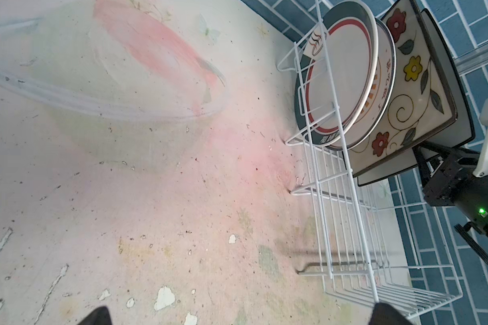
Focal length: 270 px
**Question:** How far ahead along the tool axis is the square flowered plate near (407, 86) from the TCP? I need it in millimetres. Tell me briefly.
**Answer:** I'd say 323 mm.

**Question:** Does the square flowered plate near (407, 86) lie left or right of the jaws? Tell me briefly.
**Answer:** Pretty sure it's right.

